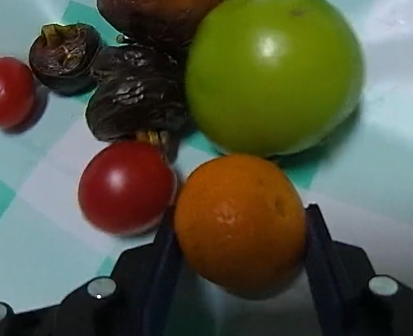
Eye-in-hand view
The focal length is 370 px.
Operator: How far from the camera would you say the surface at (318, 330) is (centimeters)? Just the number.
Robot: 11.0
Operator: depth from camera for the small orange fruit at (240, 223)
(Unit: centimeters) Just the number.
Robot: 9.9
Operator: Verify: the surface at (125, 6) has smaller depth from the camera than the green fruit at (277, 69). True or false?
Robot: false
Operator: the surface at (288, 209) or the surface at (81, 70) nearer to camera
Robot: surface at (288, 209)
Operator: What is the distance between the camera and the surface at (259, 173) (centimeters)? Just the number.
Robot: 10.6
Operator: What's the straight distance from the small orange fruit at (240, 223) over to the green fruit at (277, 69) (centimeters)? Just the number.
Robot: 4.6
